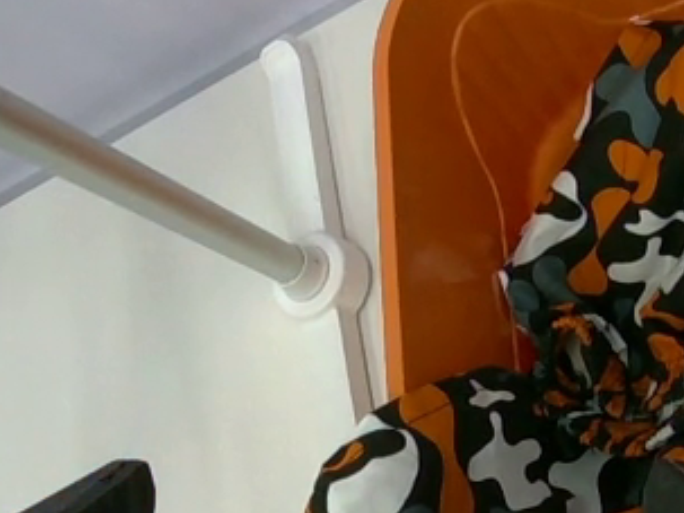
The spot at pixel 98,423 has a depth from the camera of 651 mm.
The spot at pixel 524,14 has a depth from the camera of 443 mm.
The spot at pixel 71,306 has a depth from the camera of 709 mm.
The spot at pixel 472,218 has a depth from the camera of 419 mm.
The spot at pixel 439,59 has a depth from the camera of 416 mm.
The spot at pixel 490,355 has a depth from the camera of 392 mm.
